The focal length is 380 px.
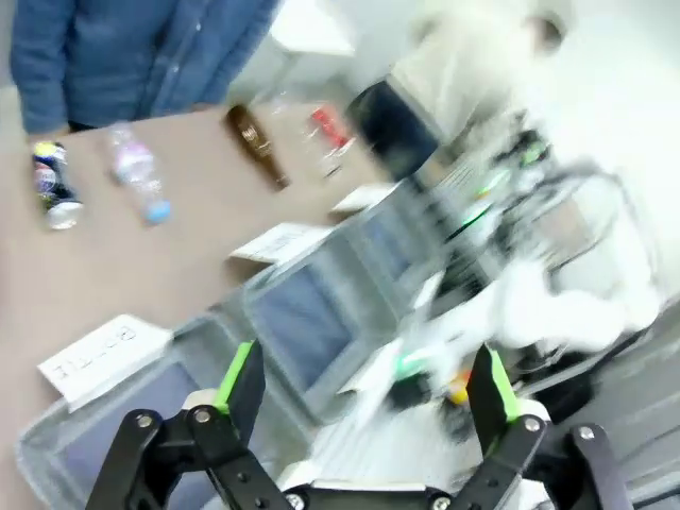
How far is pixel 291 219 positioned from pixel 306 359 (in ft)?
0.917

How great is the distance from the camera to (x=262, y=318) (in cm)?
55.1

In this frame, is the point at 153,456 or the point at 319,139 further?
the point at 319,139

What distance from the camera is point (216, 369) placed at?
467 millimetres

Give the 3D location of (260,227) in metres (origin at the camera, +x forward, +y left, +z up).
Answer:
(0.650, 0.151, 0.081)

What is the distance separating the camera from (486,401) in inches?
4.50

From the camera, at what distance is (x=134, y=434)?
0.266ft

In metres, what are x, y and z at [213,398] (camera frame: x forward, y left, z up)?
(0.101, 0.038, -0.036)

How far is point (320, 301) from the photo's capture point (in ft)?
2.214

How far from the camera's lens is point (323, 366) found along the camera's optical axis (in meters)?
0.615

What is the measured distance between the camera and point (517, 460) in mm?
78

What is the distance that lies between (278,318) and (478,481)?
52.9cm

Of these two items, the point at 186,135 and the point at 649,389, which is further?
the point at 649,389

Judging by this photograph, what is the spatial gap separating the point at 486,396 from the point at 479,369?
0.013 metres

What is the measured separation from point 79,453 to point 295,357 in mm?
350

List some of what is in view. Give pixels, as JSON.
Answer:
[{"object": "dark can", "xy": [52, 186]}]

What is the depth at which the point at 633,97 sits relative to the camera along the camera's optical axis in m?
1.792

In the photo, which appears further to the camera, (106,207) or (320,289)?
(320,289)
